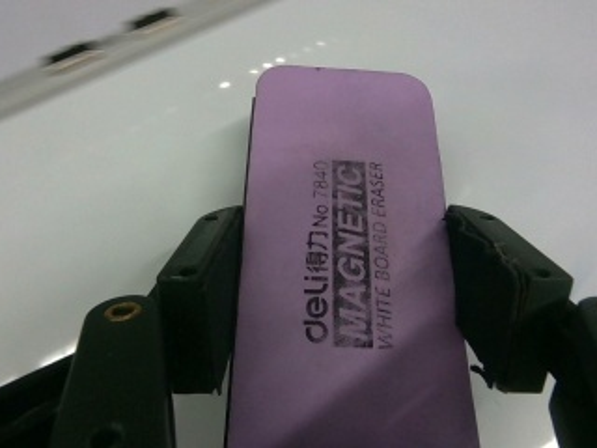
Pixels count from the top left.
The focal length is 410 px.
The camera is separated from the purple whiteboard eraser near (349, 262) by 85 millimeters.
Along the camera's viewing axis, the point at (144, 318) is 64 millimeters out.
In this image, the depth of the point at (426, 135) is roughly 99 millimeters.
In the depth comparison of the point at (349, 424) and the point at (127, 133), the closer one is the point at (349, 424).
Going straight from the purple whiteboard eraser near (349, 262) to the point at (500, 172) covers 85 millimeters.
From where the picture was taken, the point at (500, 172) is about 140 millimeters away.
